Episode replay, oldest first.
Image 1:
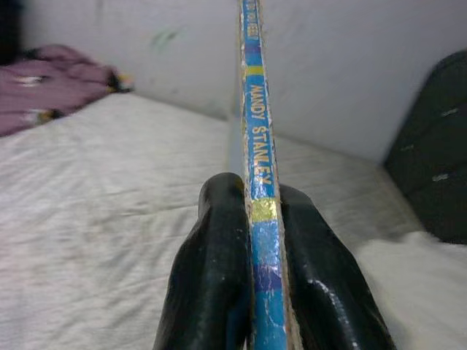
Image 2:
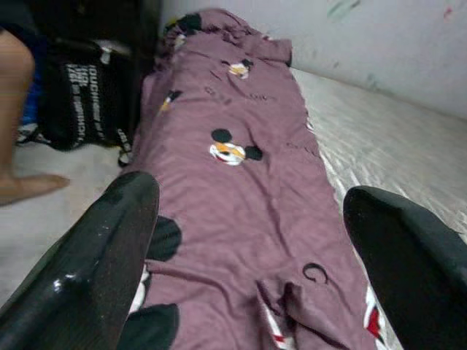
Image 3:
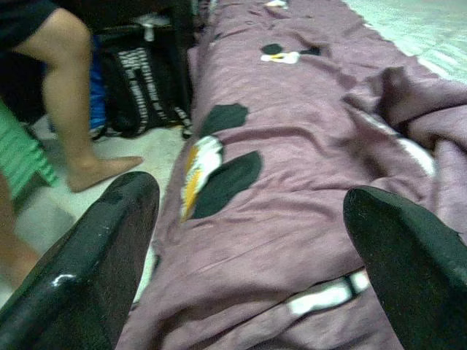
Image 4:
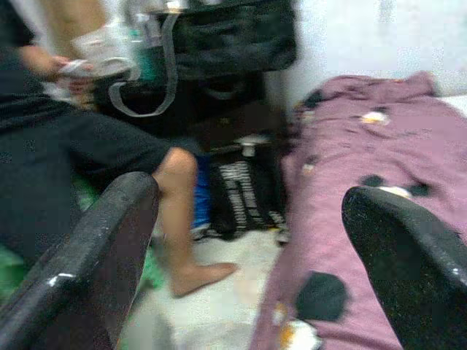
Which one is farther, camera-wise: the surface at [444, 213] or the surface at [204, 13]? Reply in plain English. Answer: The surface at [204, 13] is more distant.
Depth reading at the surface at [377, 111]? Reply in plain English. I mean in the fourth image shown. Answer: 99 cm, roughly.
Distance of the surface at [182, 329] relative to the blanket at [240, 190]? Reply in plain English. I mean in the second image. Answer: I get 30 cm.
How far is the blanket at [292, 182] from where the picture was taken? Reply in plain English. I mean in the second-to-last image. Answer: I'd say 30 cm.
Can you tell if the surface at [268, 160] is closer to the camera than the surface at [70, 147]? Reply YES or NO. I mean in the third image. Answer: YES
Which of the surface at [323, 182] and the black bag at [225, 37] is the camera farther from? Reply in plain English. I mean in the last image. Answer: The black bag at [225, 37] is farther.
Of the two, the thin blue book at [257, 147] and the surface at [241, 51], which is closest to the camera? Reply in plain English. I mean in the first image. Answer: It's the thin blue book at [257, 147].
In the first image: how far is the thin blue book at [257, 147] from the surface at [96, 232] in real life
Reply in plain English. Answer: Roughly 63 cm.
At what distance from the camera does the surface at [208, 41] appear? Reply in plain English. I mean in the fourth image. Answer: 93 cm.
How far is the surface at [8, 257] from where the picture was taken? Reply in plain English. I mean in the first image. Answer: Approximately 53 cm.
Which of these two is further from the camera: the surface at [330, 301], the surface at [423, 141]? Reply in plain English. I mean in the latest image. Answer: The surface at [423, 141], I'd say.
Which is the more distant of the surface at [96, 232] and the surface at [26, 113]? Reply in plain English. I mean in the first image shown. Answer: The surface at [26, 113] is further.
